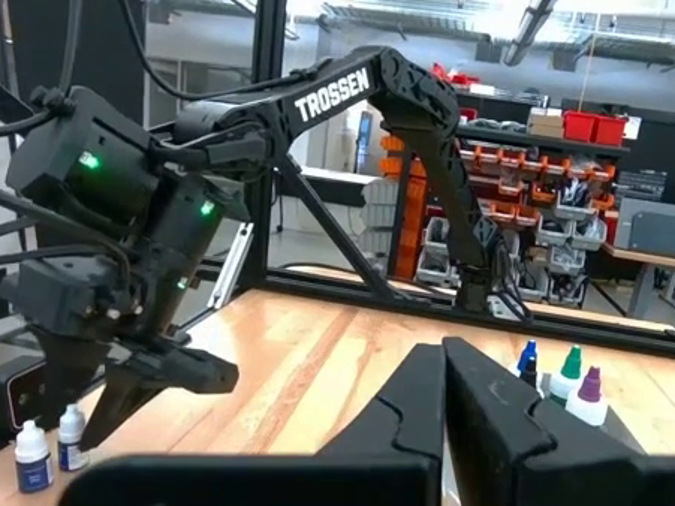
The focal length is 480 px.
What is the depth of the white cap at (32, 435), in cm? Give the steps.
True span ≈ 2.7 cm
Opposite edges: (32, 421), (32, 461)
Span in pixels = 461 − 421 = 40 px
Distance from the camera = focal length × true span / span in pixels = 480 × 2.7 / 40 = 32.4 cm
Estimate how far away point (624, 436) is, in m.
0.338
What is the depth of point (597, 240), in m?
2.192
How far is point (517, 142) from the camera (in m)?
2.264
